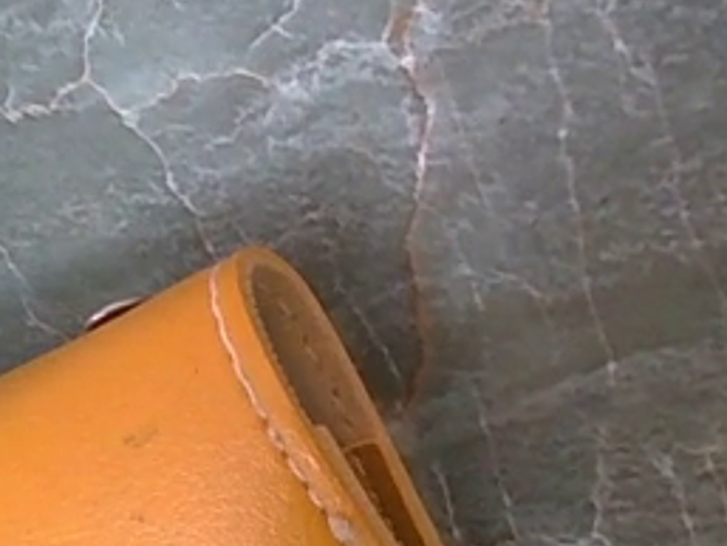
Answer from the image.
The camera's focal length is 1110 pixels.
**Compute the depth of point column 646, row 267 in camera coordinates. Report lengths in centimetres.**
9.1 cm

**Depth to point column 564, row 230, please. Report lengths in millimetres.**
93 mm

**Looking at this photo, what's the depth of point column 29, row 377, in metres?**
0.104 m

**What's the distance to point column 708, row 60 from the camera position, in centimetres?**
8.4 cm

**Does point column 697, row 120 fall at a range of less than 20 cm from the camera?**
Yes

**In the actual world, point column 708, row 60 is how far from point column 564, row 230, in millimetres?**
19 mm

